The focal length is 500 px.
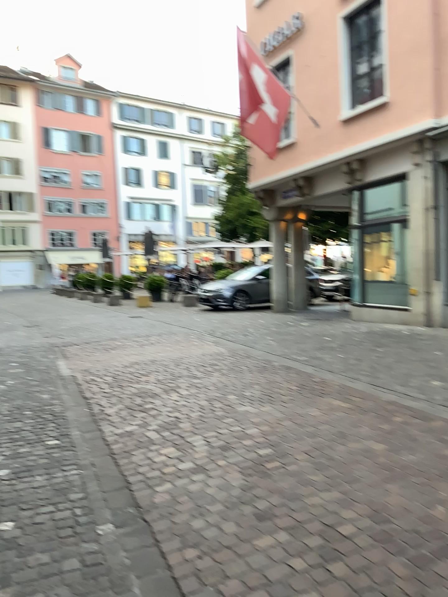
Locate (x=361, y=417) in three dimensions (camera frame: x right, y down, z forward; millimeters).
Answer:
(1148, 1039, 4109)

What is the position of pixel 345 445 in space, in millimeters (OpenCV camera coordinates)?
(858, 1077, 3482)

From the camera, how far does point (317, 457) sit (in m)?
3.30

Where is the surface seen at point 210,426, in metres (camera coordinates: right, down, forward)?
(-0.11, 1.11, 4.08)

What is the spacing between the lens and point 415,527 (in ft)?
7.80

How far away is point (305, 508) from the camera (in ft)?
8.60

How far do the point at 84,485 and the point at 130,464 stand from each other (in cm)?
38

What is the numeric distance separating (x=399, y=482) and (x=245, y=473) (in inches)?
36.1

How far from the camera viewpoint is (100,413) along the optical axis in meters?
4.73

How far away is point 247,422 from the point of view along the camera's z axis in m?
4.14

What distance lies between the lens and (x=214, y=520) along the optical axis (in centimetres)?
258

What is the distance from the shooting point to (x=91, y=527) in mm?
2613

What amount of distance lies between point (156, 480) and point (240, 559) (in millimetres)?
1041

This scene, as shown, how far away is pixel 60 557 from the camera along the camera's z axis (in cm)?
233

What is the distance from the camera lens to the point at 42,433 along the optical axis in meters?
4.19
